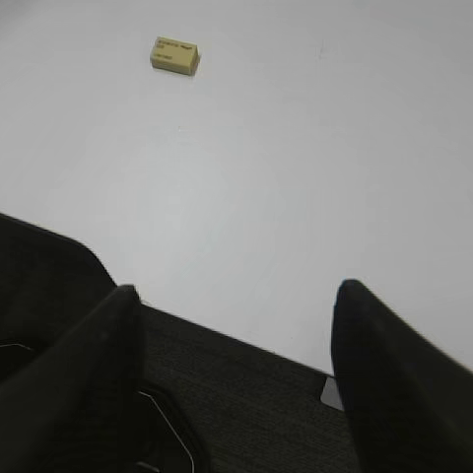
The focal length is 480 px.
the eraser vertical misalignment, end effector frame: 3.3 cm up
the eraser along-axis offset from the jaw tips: 28.1 cm
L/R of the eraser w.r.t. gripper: left
